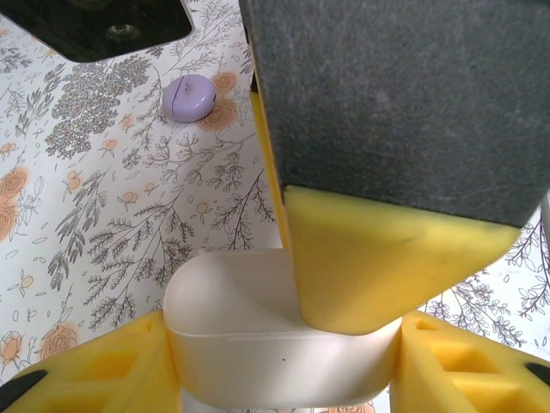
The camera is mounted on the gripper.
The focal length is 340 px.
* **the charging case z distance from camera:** 74 millimeters
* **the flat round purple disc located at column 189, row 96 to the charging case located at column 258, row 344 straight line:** 268 millimeters
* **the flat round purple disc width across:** 48 millimeters
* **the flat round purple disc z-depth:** 297 millimeters
